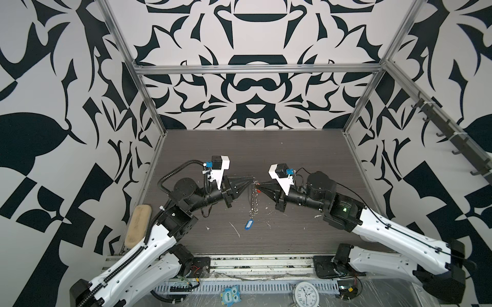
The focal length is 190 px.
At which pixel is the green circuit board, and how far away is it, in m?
(348, 288), 0.712 m
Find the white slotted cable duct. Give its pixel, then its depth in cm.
(200, 287), 71.2 cm
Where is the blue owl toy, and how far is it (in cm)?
(229, 296), 67.6 cm
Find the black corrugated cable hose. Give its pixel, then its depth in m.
(170, 174), 0.428 m
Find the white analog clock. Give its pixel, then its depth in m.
(305, 294), 0.667 m
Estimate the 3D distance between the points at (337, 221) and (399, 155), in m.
0.597
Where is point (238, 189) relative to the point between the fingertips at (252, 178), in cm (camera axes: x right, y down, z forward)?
-4.5, 3.5, -0.1
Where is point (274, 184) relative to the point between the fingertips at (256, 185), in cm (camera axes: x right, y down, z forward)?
5.1, -1.2, -4.6
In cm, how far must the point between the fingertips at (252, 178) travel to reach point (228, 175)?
7.6
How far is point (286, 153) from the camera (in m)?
1.130
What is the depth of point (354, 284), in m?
0.720
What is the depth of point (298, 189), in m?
0.553
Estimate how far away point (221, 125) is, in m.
1.254
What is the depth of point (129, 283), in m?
0.448
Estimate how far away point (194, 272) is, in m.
0.732
